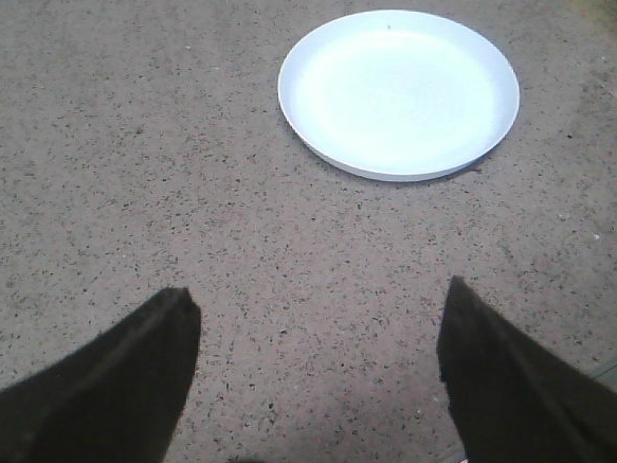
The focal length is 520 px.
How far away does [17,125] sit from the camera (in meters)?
0.41

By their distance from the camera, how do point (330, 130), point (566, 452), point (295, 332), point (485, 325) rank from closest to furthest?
point (566, 452) < point (485, 325) < point (295, 332) < point (330, 130)

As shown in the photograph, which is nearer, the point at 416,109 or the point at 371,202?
the point at 371,202

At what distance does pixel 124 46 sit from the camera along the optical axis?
0.46m

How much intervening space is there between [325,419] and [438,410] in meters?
0.06

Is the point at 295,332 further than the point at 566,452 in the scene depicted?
Yes

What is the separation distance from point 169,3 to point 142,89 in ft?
0.40

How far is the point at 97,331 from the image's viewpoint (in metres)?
0.32

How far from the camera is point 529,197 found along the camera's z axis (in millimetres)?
358

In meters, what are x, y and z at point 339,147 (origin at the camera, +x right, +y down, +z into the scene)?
(0.023, -0.062, 0.381)

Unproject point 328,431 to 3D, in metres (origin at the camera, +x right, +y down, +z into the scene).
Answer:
(0.011, 0.106, 0.281)

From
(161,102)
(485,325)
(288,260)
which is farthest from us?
(161,102)

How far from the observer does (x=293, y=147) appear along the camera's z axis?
38.9 cm

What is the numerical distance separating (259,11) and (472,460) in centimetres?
46.5

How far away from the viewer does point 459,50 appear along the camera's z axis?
430mm

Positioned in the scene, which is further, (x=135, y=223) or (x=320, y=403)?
(x=135, y=223)

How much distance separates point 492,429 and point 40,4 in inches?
22.08

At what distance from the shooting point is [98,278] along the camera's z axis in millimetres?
335

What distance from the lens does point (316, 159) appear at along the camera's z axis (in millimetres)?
382

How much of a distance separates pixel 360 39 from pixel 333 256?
214mm

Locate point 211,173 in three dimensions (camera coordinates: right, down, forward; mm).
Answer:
(-71, -43, 379)

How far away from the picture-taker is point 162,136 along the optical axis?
40.0 centimetres

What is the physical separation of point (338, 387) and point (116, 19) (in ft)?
1.29
